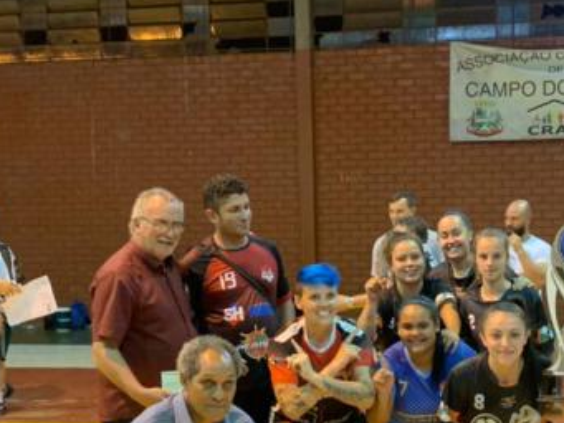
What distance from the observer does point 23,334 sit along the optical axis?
15.0 m

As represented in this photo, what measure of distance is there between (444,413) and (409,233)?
1243mm

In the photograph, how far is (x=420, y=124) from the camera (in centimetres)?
1410

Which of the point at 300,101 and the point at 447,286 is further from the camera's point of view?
the point at 300,101

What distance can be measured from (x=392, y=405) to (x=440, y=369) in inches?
12.1

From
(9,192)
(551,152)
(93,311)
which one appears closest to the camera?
(93,311)

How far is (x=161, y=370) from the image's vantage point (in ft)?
13.7

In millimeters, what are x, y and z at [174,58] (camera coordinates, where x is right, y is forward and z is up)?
(-1643, 15197, 2364)

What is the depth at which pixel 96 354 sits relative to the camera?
162 inches

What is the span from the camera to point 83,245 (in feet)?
50.9

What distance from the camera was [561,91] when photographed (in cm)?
1337

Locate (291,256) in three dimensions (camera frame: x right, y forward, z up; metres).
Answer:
(0.17, 14.64, -0.72)

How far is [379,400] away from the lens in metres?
4.14

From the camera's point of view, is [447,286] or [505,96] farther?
[505,96]

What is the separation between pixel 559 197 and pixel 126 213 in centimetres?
681

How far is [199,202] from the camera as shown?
15310 mm

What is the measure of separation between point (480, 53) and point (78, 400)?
25.7 ft

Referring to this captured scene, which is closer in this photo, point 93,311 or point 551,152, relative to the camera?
point 93,311

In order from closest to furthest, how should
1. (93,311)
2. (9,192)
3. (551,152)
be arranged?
(93,311), (551,152), (9,192)

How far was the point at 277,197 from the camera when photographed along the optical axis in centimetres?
1469

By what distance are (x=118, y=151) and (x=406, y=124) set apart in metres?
4.63

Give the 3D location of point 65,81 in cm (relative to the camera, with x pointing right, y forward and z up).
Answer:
(-341, 1567, 204)

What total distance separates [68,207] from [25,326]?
2028 millimetres
